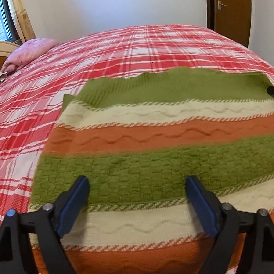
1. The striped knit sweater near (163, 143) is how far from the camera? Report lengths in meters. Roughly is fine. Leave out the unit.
0.13
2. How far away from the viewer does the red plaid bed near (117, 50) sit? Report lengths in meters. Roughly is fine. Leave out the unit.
0.41
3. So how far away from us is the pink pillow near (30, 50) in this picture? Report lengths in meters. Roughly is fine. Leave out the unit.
0.81
